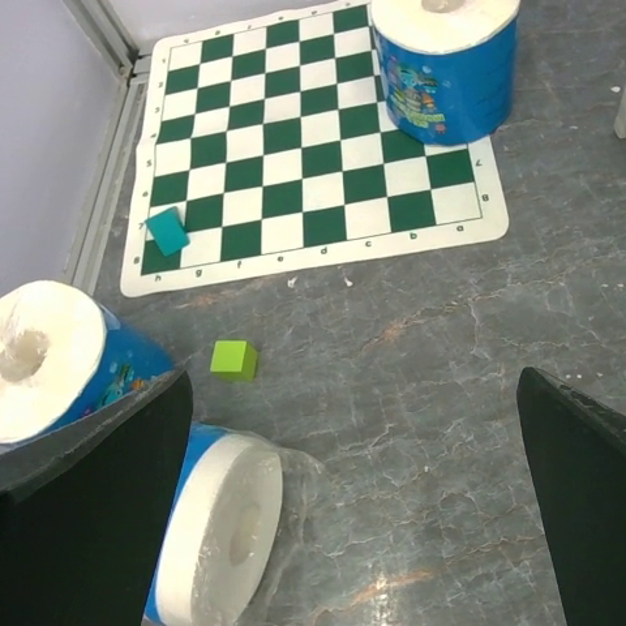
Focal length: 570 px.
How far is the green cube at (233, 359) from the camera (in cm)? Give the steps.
Physical span ≈ 3.4 cm
Endpoints: (210, 359), (257, 359)
Span in the image = 257 - 210 = 47 px
Depth = focal length * physical span / span in the image = 570 * 3.4 / 47 = 41.2 cm
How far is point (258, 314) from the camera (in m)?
0.454
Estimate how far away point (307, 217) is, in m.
0.486
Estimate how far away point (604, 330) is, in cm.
39.5
